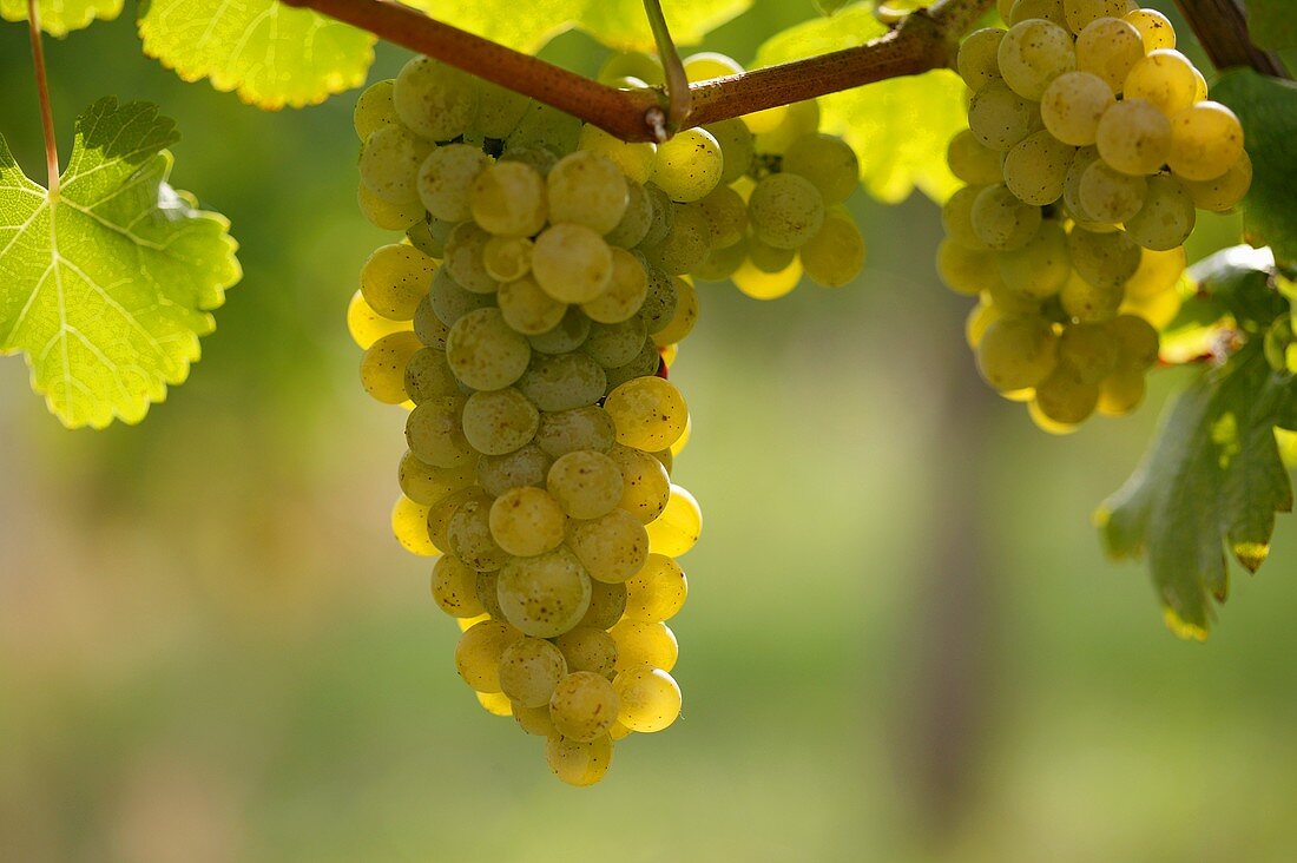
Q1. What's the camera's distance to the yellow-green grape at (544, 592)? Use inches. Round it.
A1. approximately 12 inches

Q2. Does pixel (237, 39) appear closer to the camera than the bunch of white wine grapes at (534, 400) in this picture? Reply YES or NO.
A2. NO

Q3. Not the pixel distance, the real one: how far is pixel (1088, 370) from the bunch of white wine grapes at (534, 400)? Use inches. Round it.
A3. approximately 6 inches

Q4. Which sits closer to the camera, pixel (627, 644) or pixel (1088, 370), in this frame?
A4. pixel (627, 644)

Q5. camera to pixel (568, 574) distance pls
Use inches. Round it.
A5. approximately 12 inches

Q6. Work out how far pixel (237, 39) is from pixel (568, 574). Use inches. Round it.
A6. approximately 6 inches

